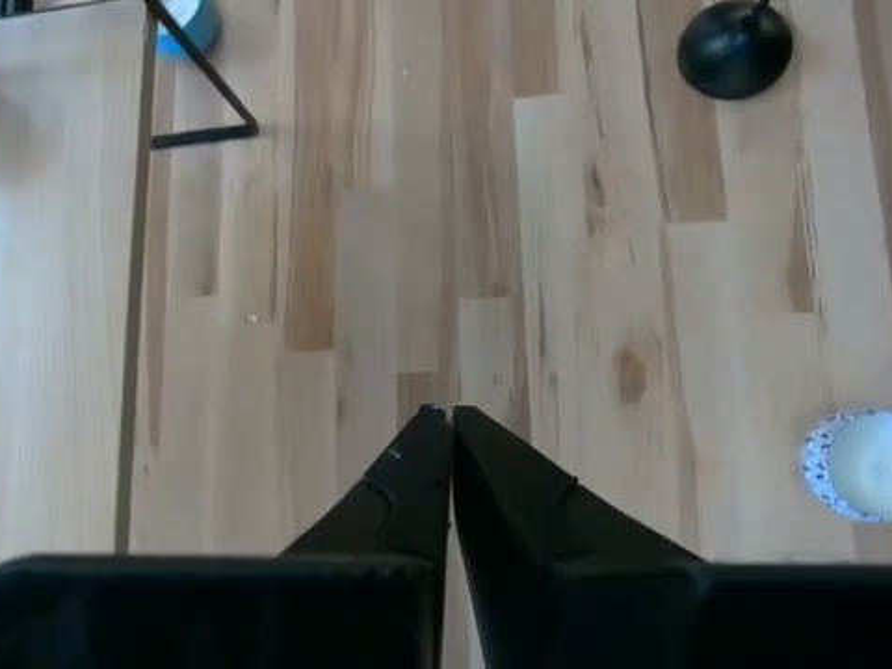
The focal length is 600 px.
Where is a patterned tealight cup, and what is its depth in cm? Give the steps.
Location: (872, 465)
Edges: (874, 409), (874, 523)
Apparent span = 523 - 409 = 114 px
True span ≈ 6.1 cm
Depth = focal length · true span / apparent span = 600 · 6.1 / 114 = 32.1 cm
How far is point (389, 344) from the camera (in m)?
0.421
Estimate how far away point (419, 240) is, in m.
0.428
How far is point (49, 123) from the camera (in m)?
0.325
